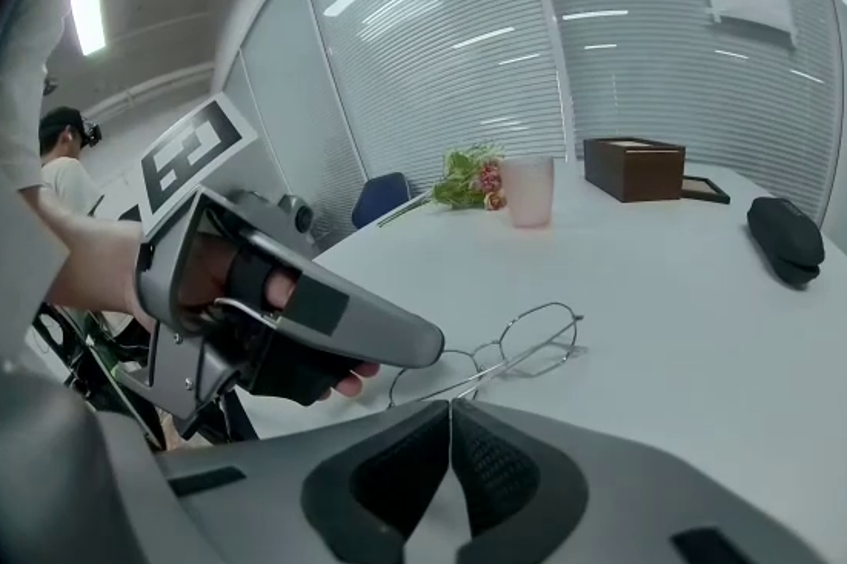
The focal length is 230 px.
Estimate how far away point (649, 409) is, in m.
0.10
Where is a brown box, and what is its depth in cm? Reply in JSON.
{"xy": [632, 168], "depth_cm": 30.1}
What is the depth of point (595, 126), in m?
0.63
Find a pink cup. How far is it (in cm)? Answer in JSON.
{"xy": [531, 189], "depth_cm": 28.6}
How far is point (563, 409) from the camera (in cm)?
12.1
